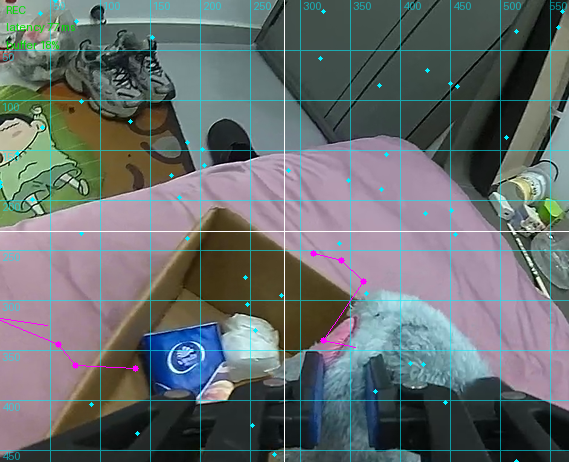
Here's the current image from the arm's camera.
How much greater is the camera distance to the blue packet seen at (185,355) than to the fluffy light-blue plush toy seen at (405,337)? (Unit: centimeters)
13
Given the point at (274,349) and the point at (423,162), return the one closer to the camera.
point at (274,349)
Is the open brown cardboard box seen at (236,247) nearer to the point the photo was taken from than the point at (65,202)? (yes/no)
Yes
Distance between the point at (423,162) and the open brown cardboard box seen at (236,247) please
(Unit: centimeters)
41
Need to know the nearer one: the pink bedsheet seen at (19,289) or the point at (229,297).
pink bedsheet seen at (19,289)
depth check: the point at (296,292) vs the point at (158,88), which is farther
point at (158,88)
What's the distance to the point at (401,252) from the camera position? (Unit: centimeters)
48
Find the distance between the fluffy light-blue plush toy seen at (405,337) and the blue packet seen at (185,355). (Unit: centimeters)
17
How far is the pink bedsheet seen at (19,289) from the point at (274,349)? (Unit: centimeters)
19
